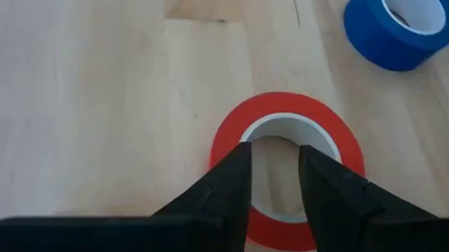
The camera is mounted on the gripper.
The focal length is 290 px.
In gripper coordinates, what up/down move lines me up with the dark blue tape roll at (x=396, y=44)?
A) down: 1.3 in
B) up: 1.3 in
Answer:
B) up: 1.3 in
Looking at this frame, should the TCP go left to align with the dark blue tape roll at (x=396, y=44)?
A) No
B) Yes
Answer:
A) No
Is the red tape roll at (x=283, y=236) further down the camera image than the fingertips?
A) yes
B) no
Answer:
A) yes
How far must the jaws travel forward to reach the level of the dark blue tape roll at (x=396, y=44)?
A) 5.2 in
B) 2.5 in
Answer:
B) 2.5 in
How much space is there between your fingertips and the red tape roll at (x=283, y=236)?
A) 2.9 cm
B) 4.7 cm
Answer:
A) 2.9 cm
